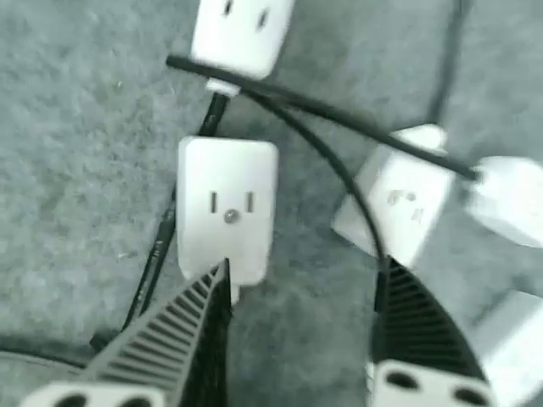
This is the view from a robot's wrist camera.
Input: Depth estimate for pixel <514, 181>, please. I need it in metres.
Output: 0.147 m
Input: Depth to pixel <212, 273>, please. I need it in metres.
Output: 0.115 m
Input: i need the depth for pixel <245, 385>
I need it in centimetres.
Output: 17.1 cm
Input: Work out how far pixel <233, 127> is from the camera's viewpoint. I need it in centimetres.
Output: 15.0 cm
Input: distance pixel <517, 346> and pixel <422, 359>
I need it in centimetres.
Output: 10.8 cm
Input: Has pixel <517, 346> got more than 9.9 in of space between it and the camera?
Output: No
